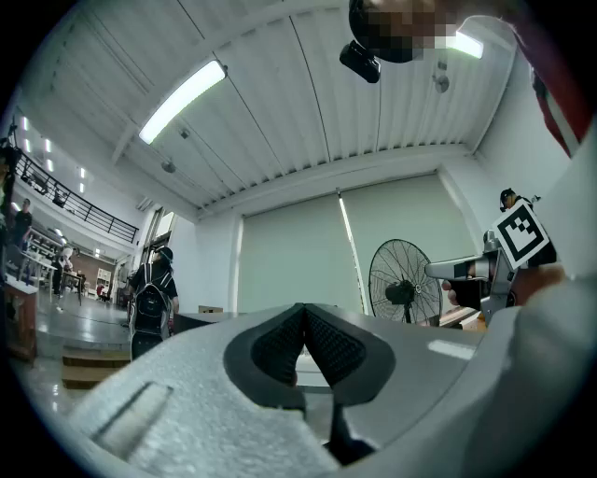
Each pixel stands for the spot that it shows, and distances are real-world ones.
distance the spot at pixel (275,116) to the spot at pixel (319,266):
1.93m
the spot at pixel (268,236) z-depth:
2.24m
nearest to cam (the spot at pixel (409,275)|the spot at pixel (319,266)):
The spot at pixel (409,275)
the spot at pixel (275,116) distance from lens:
1.31m
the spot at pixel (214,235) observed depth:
2.37m
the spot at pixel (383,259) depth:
0.96m
